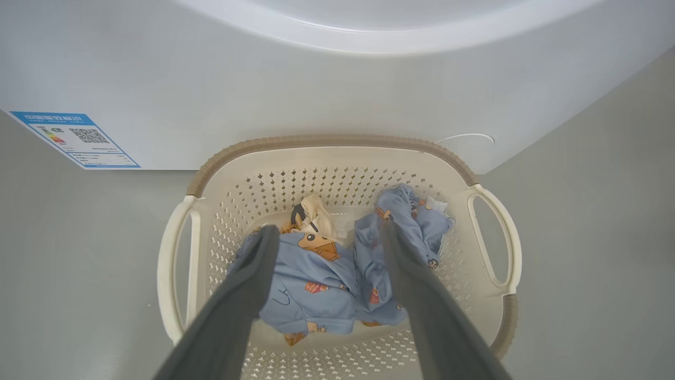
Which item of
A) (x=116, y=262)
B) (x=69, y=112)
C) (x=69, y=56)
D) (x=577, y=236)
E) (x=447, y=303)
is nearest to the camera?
(x=447, y=303)

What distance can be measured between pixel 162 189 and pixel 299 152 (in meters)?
0.207

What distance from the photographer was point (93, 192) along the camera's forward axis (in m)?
0.321

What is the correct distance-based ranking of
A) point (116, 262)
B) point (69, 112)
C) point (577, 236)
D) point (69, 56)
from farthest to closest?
point (577, 236) > point (116, 262) > point (69, 112) > point (69, 56)

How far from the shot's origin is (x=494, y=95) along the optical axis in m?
0.246

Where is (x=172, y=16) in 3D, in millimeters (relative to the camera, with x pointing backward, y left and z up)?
(-152, 99, 101)

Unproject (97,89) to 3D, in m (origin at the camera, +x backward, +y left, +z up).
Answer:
(-0.198, 0.188, 0.074)

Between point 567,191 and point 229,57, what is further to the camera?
point 567,191

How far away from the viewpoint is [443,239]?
30.8 centimetres

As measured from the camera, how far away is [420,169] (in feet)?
0.993

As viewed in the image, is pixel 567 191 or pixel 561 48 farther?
pixel 567 191

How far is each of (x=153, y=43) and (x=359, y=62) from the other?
0.142 meters

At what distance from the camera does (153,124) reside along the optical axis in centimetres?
24.4

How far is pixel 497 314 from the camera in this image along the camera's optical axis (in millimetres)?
233

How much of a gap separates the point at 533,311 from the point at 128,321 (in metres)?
0.522

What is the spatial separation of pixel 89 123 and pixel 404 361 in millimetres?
370

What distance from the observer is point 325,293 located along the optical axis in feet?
0.822

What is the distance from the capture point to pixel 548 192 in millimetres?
462

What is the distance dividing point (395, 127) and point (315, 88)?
107 mm

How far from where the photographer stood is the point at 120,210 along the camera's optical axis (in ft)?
1.049

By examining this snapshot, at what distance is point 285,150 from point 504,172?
40.4 cm

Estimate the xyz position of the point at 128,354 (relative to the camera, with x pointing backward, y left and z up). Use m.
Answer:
(-0.264, 0.218, -0.181)

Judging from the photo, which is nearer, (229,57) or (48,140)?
(229,57)
